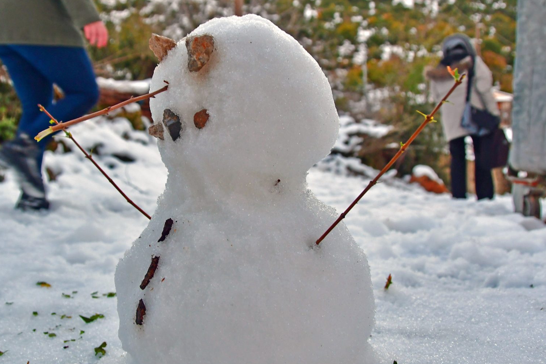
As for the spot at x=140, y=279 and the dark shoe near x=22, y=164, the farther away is the dark shoe near x=22, y=164.
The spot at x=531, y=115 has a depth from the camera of 1.965 metres.
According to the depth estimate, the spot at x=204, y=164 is 0.872 metres from the camera.
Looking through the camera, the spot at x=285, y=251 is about 0.867 metres away.
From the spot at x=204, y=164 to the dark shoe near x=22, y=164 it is 1.351 metres.
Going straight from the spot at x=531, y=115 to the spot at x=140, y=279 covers 1.757 metres.
